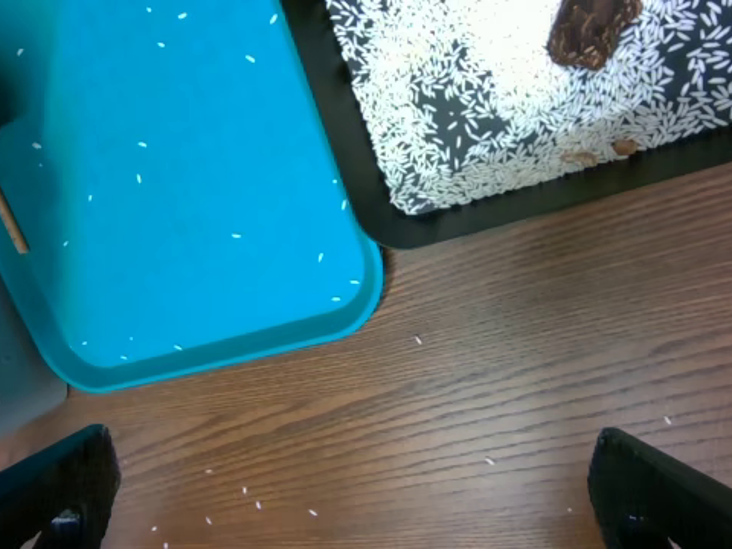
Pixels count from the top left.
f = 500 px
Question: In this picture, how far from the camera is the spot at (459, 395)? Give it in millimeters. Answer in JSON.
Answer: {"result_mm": 317}

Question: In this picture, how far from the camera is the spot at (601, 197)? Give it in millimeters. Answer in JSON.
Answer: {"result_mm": 240}

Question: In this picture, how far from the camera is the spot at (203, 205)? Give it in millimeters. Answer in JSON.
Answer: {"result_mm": 321}

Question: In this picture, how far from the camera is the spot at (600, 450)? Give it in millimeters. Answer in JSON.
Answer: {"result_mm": 93}

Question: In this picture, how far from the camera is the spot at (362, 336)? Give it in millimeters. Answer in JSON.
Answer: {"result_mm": 323}

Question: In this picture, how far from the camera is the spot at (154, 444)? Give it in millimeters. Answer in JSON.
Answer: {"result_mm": 411}

